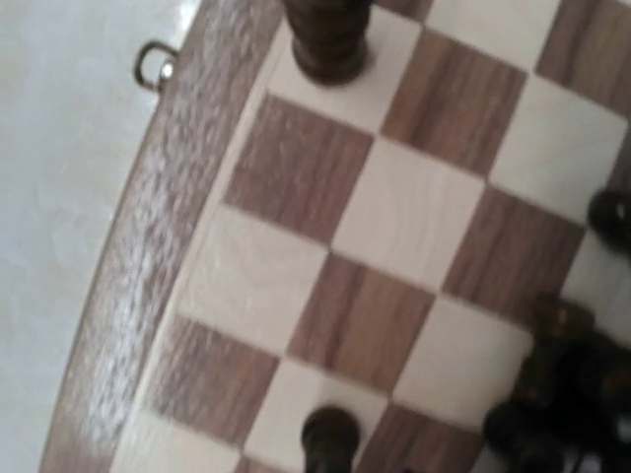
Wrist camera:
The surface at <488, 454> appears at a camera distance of 0.125 m.
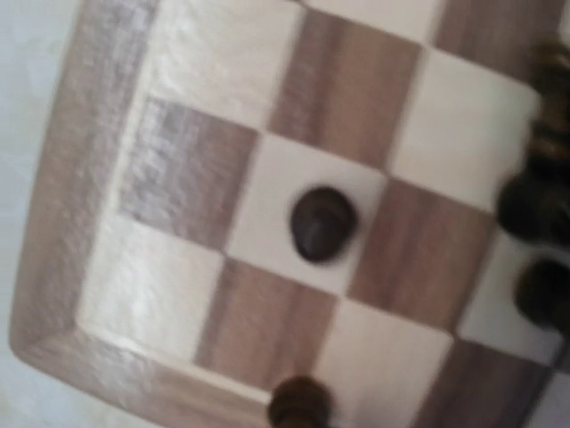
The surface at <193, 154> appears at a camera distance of 0.106 m.
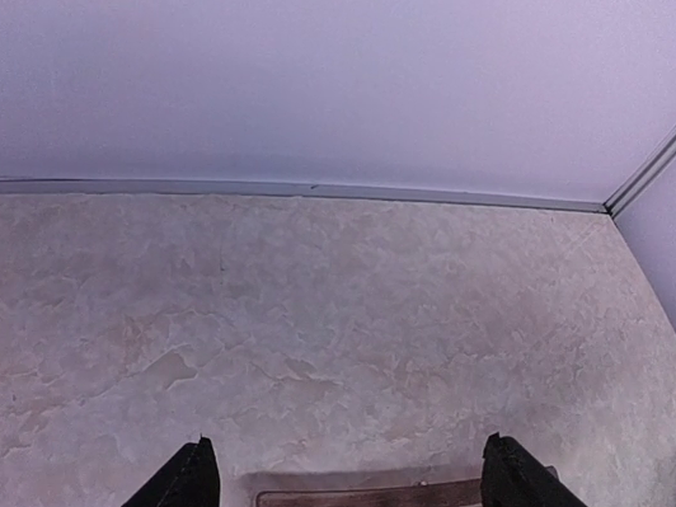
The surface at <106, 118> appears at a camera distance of 0.396 m.
